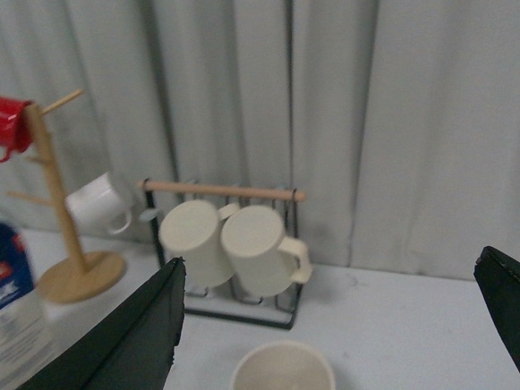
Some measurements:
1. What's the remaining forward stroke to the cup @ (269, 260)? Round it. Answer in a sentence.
To be level with the cup @ (269, 260), the gripper must still advance 23cm.
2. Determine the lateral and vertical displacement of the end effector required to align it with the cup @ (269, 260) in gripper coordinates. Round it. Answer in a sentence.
In the gripper's own frame, pointing the fingers straight at the cup @ (269, 260) calls for a shift of 3cm left and 22cm down.
